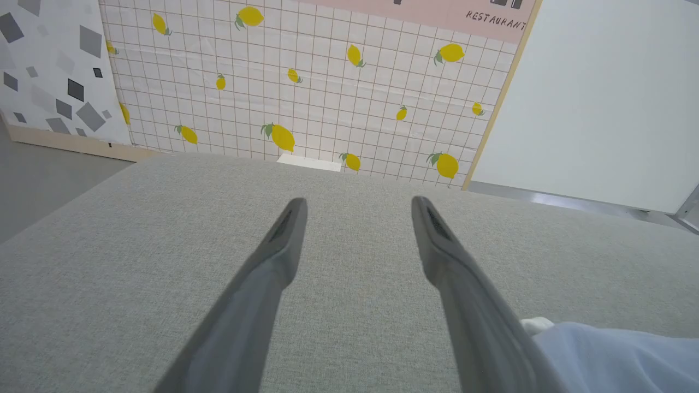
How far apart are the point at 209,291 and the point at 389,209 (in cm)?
23.2

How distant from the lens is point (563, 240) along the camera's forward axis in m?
0.362

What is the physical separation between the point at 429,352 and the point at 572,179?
1329 millimetres

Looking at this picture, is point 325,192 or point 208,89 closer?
point 325,192

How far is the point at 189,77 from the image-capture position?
34.05 inches

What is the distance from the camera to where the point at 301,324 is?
21.3cm

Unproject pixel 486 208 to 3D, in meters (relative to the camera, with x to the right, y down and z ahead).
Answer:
(0.214, 0.032, 0.414)

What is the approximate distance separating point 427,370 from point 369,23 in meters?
0.830

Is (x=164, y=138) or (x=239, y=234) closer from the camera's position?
(x=239, y=234)

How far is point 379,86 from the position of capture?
846 millimetres

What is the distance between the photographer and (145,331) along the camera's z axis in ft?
0.630

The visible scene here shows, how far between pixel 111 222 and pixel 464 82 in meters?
0.901

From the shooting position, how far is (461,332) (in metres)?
0.074

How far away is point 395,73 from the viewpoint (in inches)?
32.42

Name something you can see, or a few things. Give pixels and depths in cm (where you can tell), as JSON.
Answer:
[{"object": "shirt", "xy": [617, 355]}, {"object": "lemon-patterned wall", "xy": [305, 82], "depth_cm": 85.3}, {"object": "white panel", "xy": [601, 99], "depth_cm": 97.4}]

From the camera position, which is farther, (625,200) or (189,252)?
(625,200)

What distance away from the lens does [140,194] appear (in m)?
0.334

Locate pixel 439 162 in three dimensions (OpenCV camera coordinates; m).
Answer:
(0.326, -0.092, 0.965)
